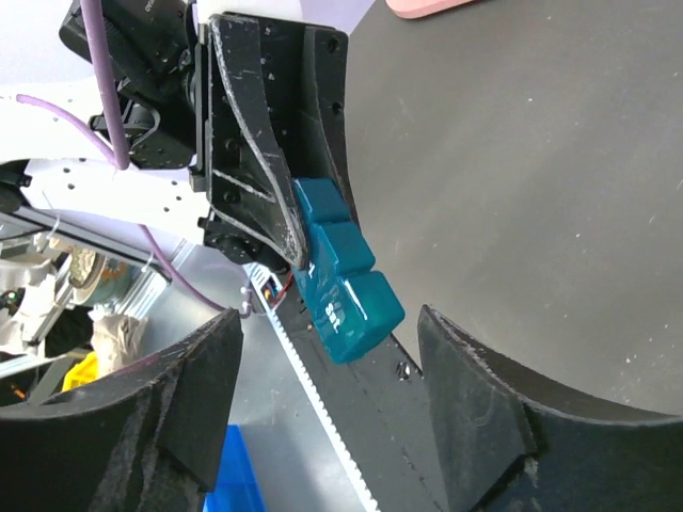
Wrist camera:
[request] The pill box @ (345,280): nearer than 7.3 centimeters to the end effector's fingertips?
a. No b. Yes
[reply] b
